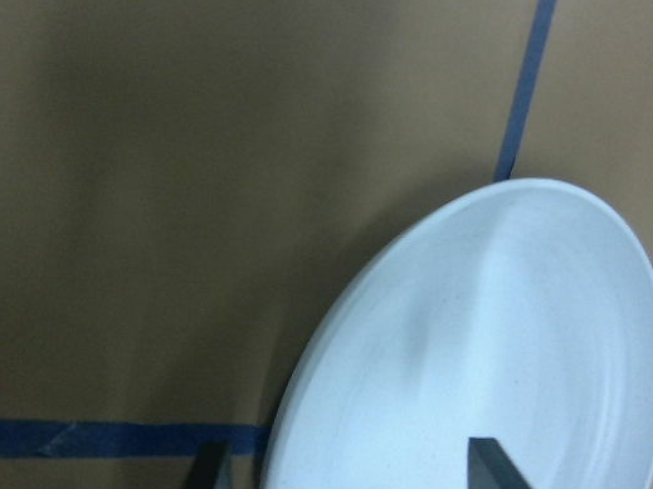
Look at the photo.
What's the distance to point (347,181) from the camera position? A rough figure will do.
Roughly 185 mm.
What's the distance to point (125,460) from the camera position? A rough figure will do.
Roughly 157 mm.
What's the distance to point (412,123) from the camera position? A rough figure will do.
Roughly 196 mm.
What's the distance to point (530,24) from the camera position? A rough figure will do.
Roughly 221 mm.
What's the distance to point (160,185) from the camera position? A rough figure will do.
Roughly 152 mm.
What's the distance to point (451,472) from the camera position? A rough figure will do.
Roughly 228 mm.
For this image, is point (11,488) less than 240 mm away from the camera? Write 1 for yes and 0 for no.
1
What's the 3D distance point (451,472) to point (125,460)? A rough figure will do.
I get 129 mm.
